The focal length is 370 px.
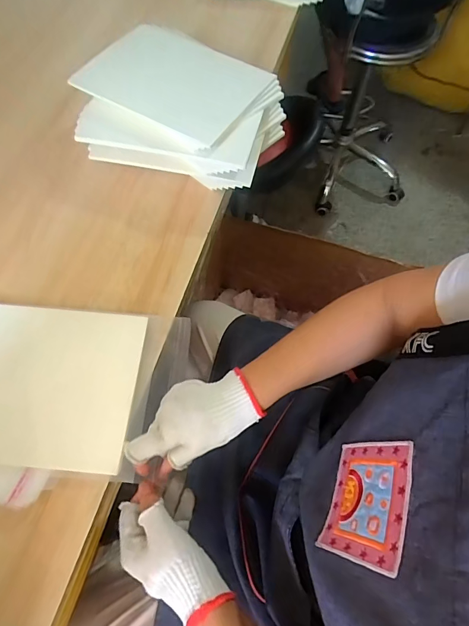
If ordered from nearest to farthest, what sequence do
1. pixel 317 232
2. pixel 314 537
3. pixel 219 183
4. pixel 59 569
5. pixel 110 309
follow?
pixel 314 537, pixel 59 569, pixel 110 309, pixel 219 183, pixel 317 232

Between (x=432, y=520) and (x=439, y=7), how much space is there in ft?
4.390

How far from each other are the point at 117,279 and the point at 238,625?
40.8 centimetres

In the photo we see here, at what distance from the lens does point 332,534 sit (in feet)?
0.916

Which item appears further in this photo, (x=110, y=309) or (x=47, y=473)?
(x=110, y=309)

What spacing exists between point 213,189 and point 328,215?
1.134 meters

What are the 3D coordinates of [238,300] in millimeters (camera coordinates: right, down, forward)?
(13, -41, 1270)

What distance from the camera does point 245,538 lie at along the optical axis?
0.456m

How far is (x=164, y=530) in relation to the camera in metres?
0.358

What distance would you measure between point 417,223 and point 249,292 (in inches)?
33.34

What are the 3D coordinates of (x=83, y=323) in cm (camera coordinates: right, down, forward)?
(-19.0, 1.4, 47.0)

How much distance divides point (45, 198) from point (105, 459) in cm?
38.5

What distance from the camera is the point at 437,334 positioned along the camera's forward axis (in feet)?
0.923

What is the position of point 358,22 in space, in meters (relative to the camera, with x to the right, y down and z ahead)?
(0.340, -0.795, 1.025)

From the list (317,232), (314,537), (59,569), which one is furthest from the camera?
(317,232)

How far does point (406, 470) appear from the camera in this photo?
0.246m

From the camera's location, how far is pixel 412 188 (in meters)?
1.670

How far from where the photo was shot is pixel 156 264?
0.531m

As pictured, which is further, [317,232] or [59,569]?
[317,232]

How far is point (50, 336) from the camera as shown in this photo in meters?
0.462

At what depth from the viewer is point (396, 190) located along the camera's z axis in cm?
164.7

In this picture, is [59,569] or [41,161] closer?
[59,569]

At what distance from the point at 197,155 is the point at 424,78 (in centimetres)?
147.9
